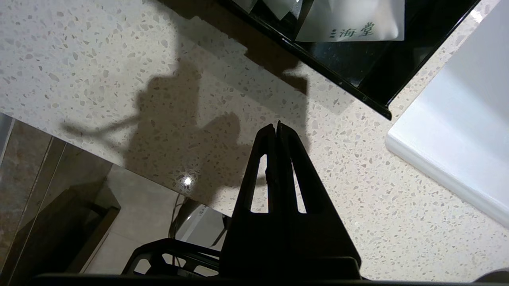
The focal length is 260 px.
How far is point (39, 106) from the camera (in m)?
0.190
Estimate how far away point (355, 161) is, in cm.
22.7
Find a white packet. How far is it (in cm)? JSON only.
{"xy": [342, 20], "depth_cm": 15.2}
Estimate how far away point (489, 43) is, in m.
0.196
